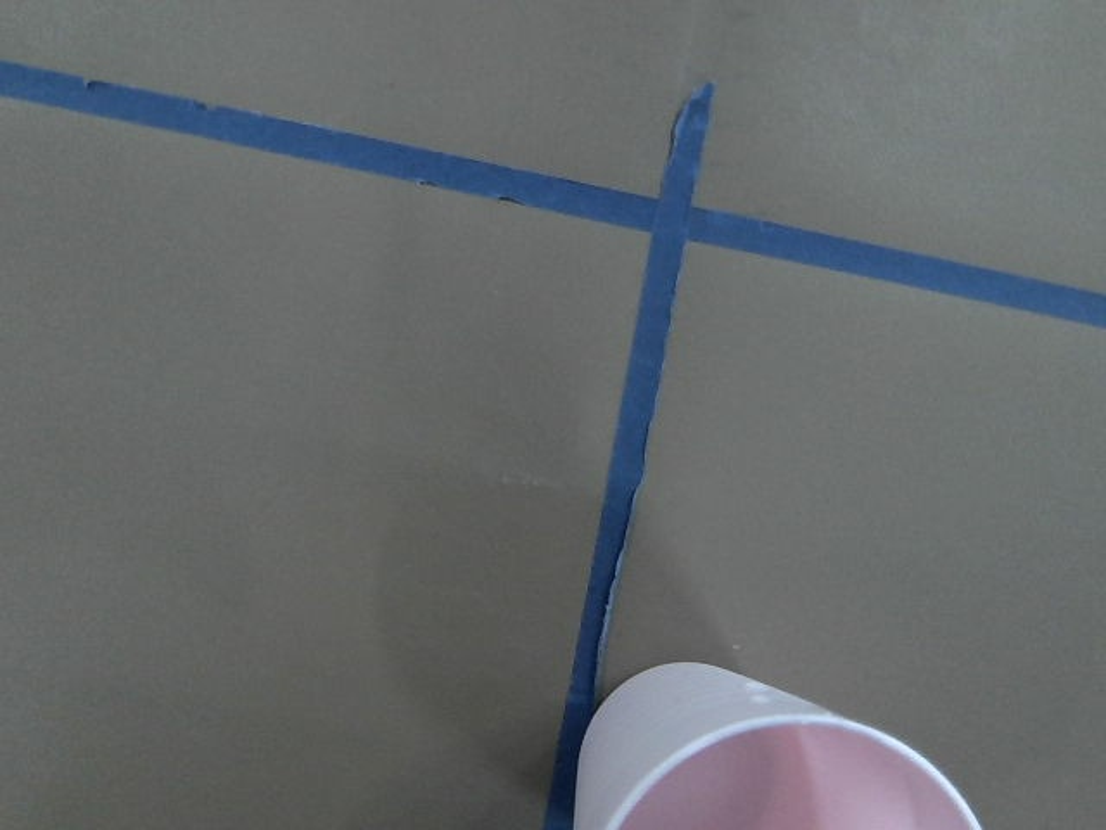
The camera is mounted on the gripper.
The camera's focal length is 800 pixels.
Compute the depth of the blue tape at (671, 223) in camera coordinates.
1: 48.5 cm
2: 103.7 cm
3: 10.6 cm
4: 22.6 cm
4
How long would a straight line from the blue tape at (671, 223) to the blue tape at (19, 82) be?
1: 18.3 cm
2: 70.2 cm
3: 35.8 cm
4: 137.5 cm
1
